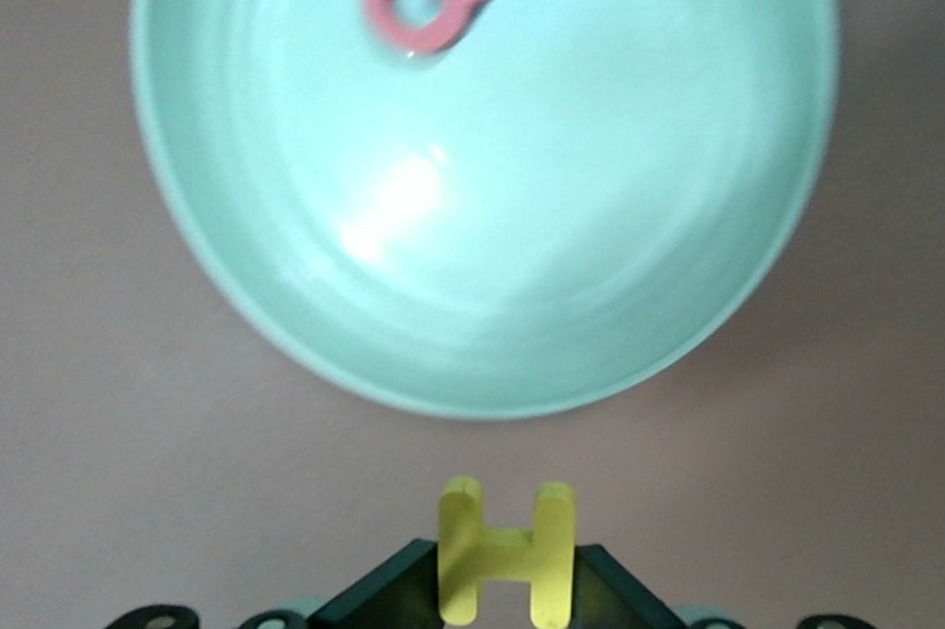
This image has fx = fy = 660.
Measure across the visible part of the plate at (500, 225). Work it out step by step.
Real span ≈ 19.5 cm
Opposite edges: (153, 169), (816, 169)
Span in the image = 816 - 153 = 663 px
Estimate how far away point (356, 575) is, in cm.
26.8
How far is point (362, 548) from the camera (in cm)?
26.4
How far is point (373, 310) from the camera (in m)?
0.225
